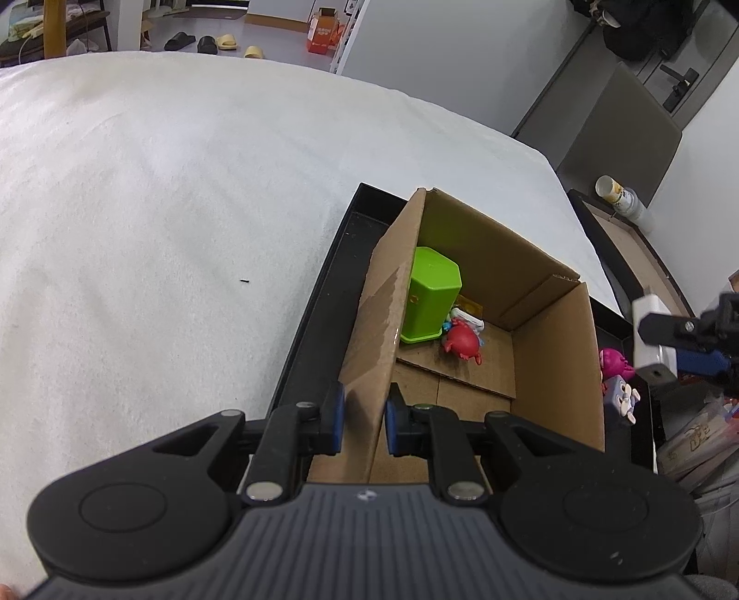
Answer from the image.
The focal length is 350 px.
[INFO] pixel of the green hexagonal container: x=427, y=296
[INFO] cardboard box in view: True
